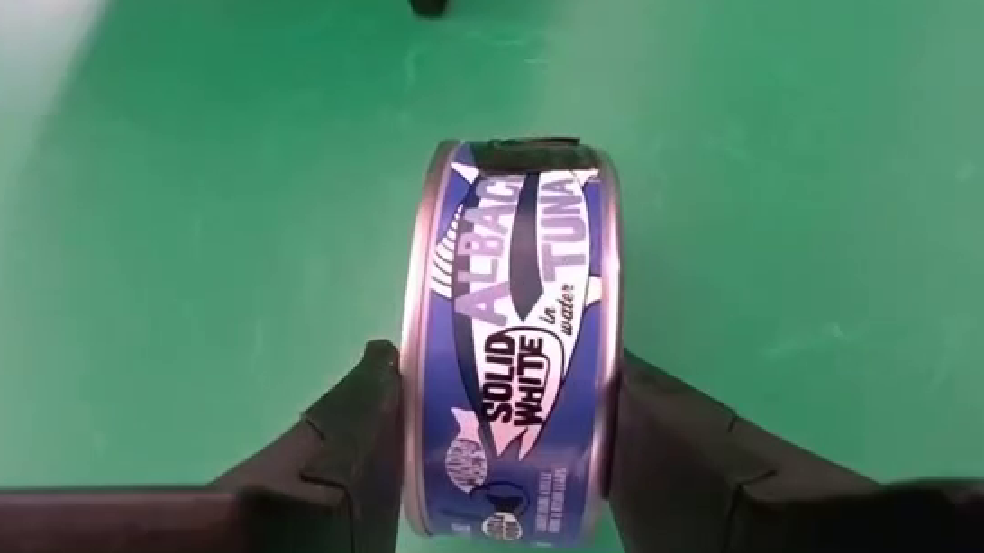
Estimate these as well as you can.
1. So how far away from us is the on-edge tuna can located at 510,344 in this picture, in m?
I'd estimate 0.091 m.
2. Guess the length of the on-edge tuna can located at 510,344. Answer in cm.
Maybe 7.2 cm.
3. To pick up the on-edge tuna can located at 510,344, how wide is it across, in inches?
That'd be about 1.3 in.
